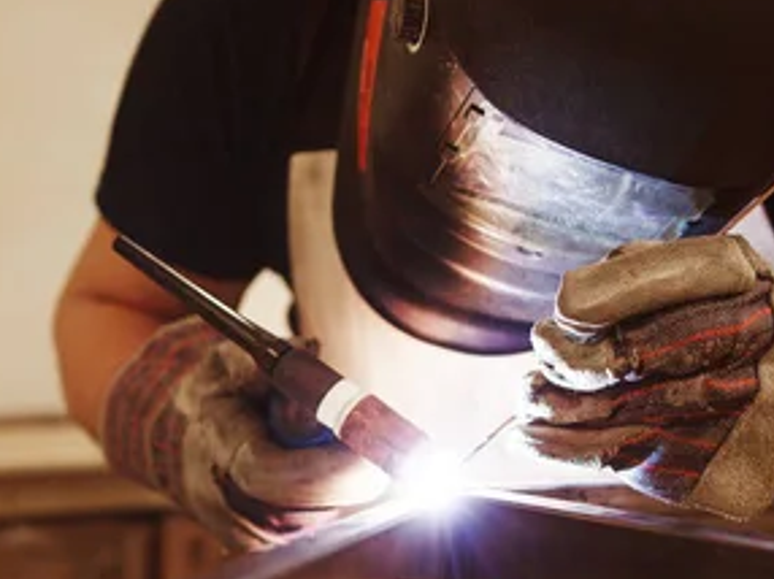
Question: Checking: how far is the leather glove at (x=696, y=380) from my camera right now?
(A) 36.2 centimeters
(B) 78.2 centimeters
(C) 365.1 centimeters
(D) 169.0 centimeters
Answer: (B) 78.2 centimeters

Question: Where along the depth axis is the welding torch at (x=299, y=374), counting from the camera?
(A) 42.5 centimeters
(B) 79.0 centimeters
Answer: (B) 79.0 centimeters

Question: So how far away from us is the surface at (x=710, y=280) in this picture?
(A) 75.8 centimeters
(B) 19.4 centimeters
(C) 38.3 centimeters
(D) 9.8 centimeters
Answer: (A) 75.8 centimeters

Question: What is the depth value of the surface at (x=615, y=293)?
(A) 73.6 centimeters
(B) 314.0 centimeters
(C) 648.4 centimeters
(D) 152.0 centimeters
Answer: (A) 73.6 centimeters

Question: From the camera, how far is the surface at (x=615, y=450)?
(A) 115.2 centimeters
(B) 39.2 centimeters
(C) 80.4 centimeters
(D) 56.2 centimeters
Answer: (C) 80.4 centimeters

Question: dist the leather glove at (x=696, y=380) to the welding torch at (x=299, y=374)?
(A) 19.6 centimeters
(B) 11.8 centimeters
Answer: (A) 19.6 centimeters

